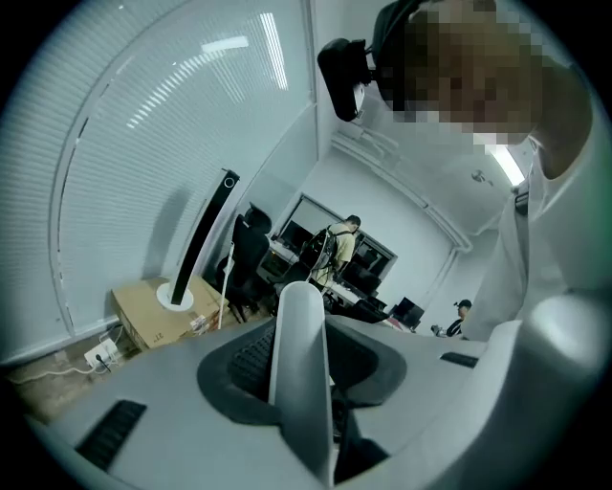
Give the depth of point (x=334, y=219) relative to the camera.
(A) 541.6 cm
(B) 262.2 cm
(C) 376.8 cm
(B)
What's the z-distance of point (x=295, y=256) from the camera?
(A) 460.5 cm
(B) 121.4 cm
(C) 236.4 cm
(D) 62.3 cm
(C)
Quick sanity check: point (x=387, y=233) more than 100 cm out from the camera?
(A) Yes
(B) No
(A)
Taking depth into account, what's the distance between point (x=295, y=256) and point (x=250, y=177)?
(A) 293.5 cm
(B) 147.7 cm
(B)
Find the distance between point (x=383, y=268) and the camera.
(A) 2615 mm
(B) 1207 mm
(A)
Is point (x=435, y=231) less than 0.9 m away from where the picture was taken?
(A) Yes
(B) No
(B)
